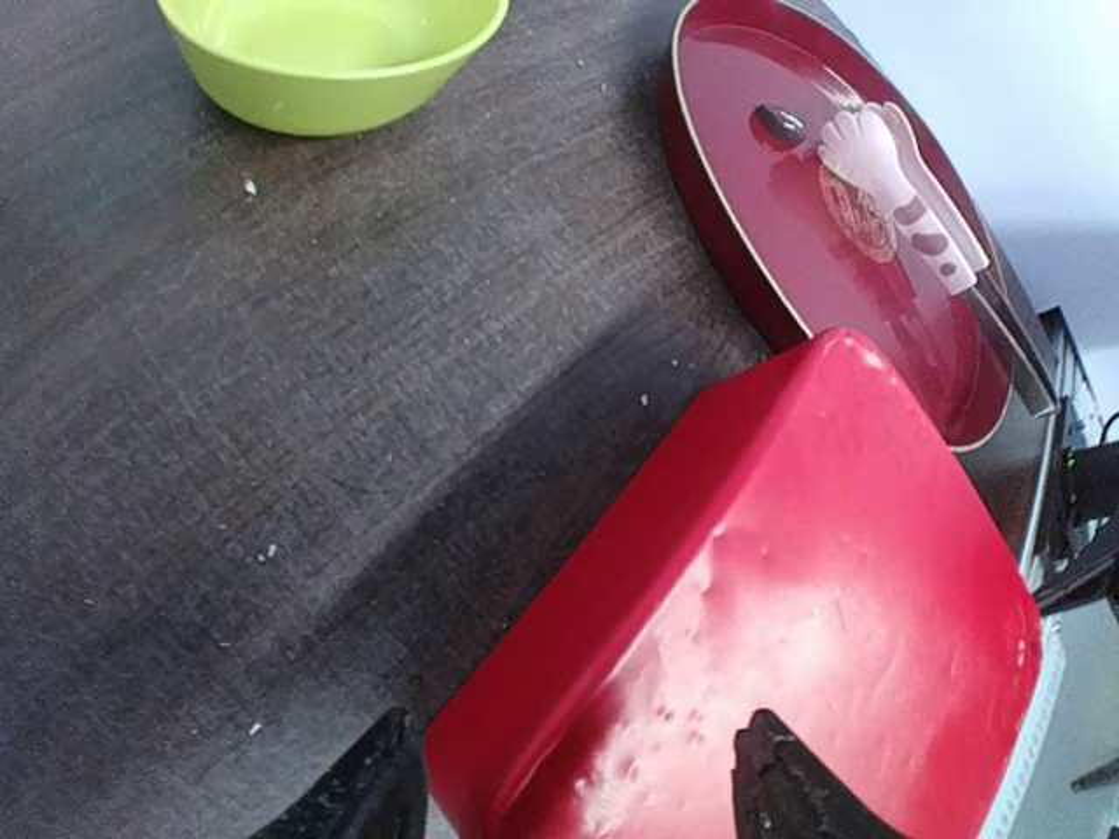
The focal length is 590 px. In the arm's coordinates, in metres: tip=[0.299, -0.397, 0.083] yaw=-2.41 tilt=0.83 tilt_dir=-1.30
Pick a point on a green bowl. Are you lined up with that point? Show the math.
Green bowl: at (397, 48)
Spot straight below the gripper: (552, 728)
Offset right in the picture ≈ -0.051 m
Offset up in the picture ≈ 0.213 m
Picture right, in the arm's axes = (cos(yaw), sin(yaw)) = (cos(-2.41), sin(-2.41)) = (-0.744, -0.668)
Picture up, in the arm's axes = (-sin(yaw), cos(yaw)) = (0.668, -0.744)
Move = offset right * picture right + offset up * picture up = -0.051 * (-0.744, -0.668) + 0.213 * (0.668, -0.744) = (0.180, -0.124) m
Target = tip + move = (0.299, -0.397) + (0.180, -0.124) = (0.479, -0.521) m
Length of the move = sqrt(0.180^2 + (-0.124)^2) = 0.219 m
Lined up (within 0.02 m)? 0.219 >= 0.02, so no
